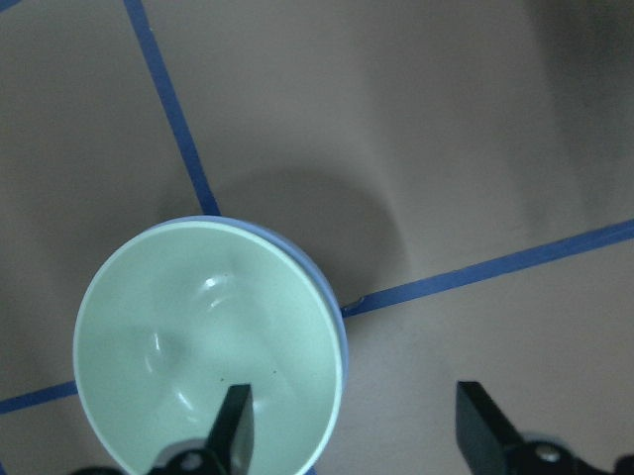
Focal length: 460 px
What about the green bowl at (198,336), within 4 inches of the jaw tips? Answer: no
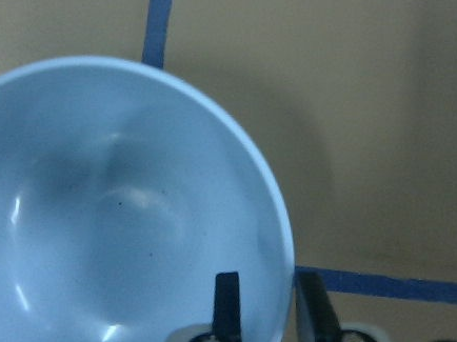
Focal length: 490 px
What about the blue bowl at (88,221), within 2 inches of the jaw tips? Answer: no
